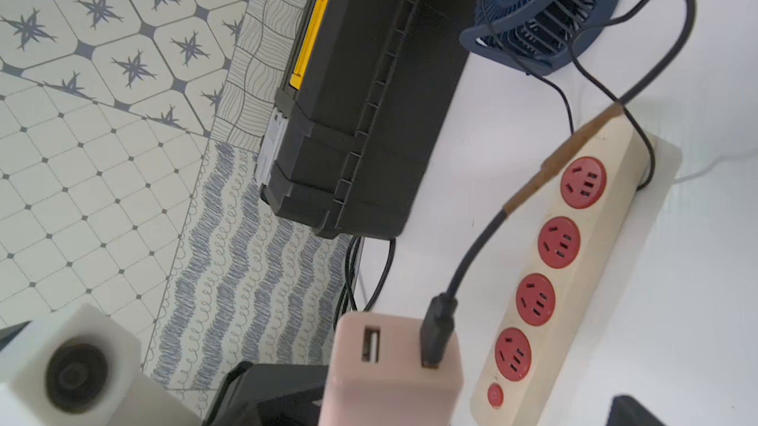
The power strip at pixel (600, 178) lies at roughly 0.27 m from the camera.
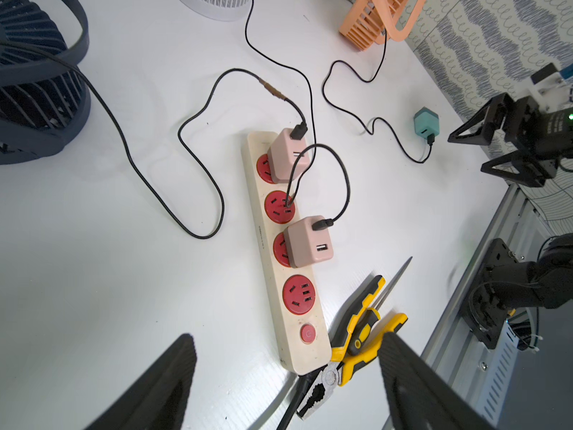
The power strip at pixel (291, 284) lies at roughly 0.24 m from the camera.
